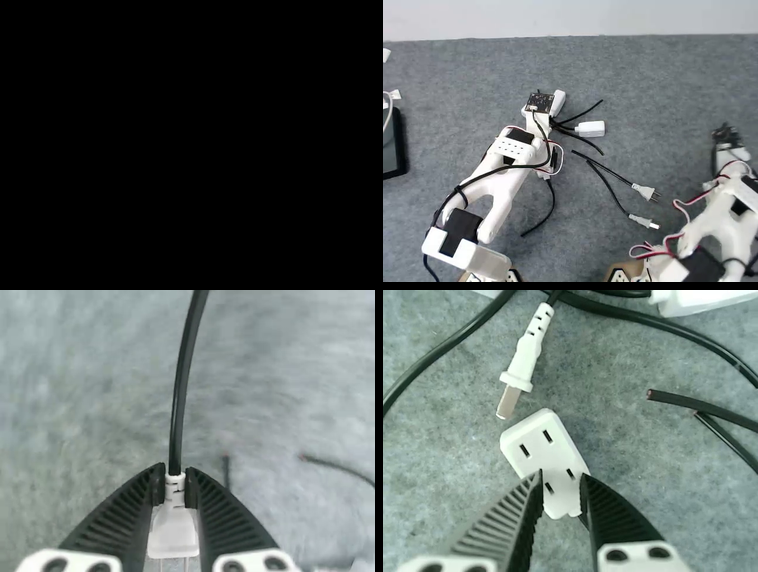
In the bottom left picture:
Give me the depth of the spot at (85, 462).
Looks like 14.3 cm.
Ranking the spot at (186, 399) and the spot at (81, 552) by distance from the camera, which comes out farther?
The spot at (186, 399), it's more distant.
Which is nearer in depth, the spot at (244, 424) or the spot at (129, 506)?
Going with the spot at (129, 506).
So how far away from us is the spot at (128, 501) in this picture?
10.2 cm.
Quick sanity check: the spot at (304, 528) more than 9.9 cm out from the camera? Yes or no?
yes
